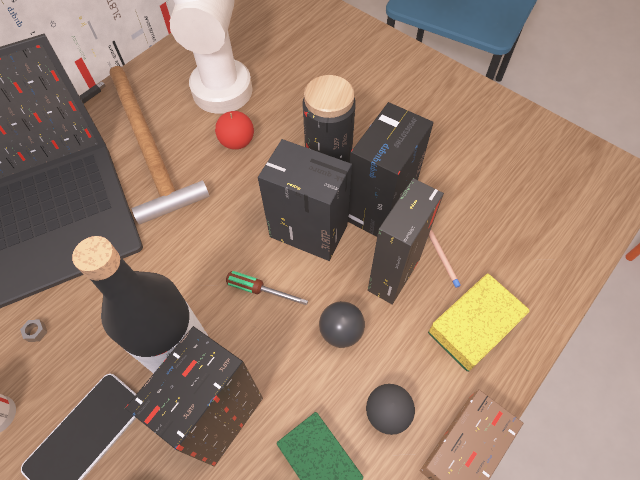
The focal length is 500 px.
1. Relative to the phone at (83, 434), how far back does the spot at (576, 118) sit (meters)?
about 1.448m
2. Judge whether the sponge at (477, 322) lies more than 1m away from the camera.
nope
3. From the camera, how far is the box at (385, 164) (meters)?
about 0.593m
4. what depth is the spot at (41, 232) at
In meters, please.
about 0.726m
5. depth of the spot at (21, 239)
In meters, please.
about 0.721m
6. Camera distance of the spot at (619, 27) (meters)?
about 2.304m
